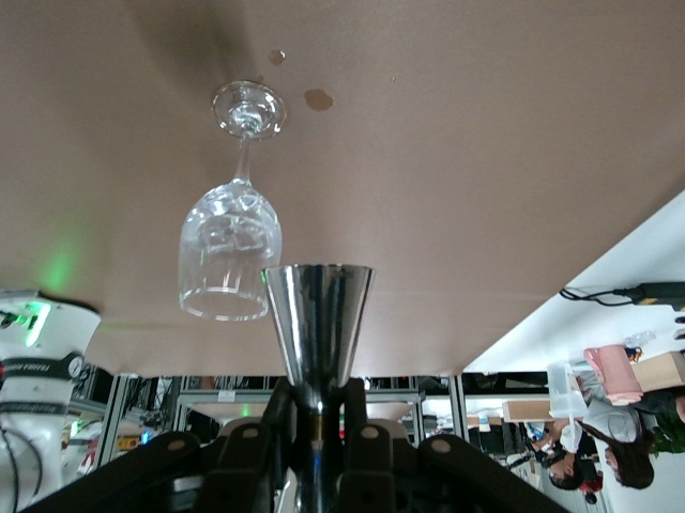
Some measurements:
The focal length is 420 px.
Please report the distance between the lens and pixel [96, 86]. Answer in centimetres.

36.1 cm

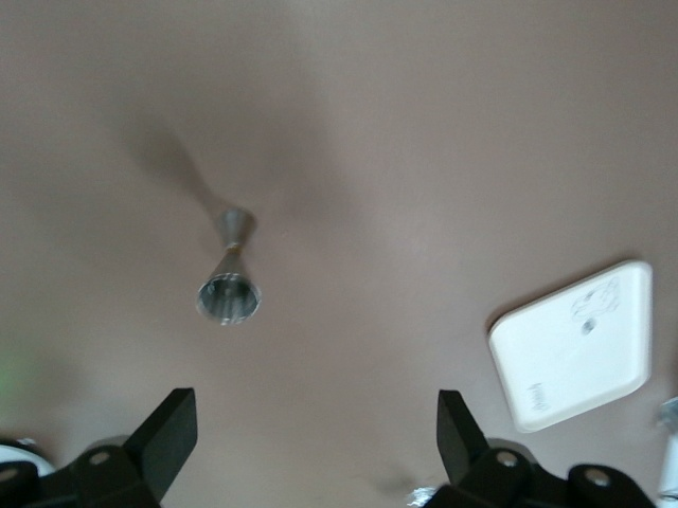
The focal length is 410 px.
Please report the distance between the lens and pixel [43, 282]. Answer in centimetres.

41.4 cm

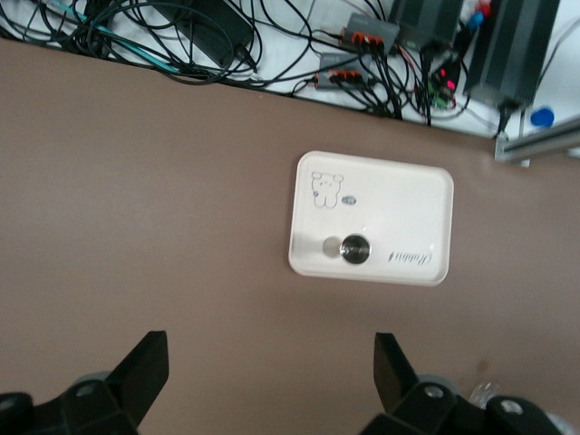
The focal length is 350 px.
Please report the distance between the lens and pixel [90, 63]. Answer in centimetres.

58.3 cm

